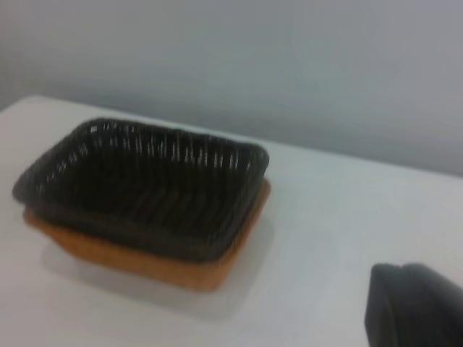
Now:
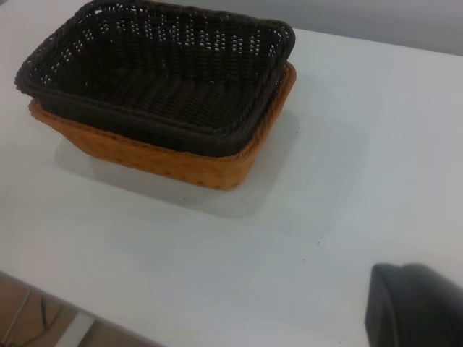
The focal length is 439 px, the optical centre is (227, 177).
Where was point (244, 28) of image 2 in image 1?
[225, 149]
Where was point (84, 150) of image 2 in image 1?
[70, 255]
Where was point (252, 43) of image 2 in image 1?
[231, 161]
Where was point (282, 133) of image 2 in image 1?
[258, 240]
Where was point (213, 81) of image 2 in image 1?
[196, 191]
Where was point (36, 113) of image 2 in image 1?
[29, 220]
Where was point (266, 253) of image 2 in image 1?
out of view
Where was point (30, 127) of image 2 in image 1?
[19, 232]
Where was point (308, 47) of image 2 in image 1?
[281, 162]
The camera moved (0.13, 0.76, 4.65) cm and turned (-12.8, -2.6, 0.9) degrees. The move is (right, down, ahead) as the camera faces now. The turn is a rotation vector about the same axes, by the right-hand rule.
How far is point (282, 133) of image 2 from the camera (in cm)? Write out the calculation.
Match in image 1: (258, 240)
Lens distortion: small
Corrected for the turn = (258, 240) rotated by (12.8, 2.6, -0.9) degrees = (278, 141)
Disparity in y = 141 − 133 = 8 px, too small to triangulate
Estimated depth ≈ 60.4 cm
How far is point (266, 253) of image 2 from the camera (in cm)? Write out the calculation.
Match in image 1: out of view, so can't triangulate
Estimated depth ≈ 48.2 cm
